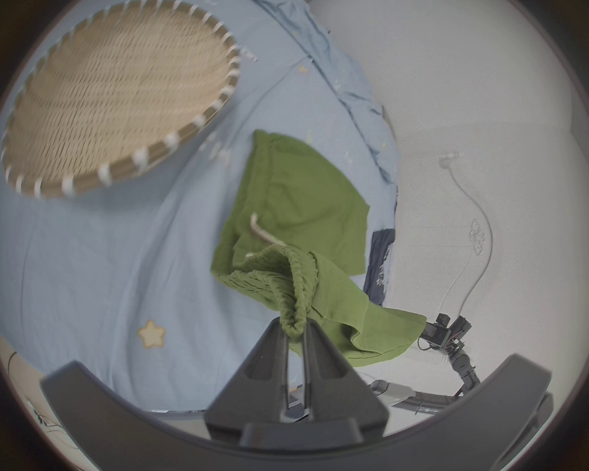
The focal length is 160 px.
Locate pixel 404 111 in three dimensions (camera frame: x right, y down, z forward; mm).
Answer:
(1060, -1198, 1086)

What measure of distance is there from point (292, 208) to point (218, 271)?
15.0 centimetres

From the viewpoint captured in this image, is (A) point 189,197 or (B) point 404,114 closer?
(A) point 189,197

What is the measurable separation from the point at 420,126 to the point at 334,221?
178.0cm

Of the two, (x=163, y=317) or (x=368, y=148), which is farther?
(x=368, y=148)

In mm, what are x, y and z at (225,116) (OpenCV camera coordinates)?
(-101, -174, 187)

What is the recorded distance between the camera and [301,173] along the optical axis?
0.284 metres

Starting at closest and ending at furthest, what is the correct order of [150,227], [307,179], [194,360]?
1. [150,227]
2. [194,360]
3. [307,179]

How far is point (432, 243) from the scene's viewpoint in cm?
79.5

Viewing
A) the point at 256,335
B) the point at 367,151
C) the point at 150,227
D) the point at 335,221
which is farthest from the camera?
the point at 367,151

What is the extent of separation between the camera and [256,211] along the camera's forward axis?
210 mm

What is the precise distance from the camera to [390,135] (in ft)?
2.437

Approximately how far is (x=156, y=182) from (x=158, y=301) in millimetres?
135

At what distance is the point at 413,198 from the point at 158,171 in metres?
1.341

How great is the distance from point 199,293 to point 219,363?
0.120 m

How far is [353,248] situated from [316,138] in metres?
0.327

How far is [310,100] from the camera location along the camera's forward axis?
33.5cm

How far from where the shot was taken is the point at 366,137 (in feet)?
1.957

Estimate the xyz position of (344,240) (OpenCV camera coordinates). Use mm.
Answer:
(134, 12, 415)

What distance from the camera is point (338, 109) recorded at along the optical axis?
44.3cm

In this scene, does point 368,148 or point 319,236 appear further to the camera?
point 368,148

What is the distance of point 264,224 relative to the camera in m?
0.223

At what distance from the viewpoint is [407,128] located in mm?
1243
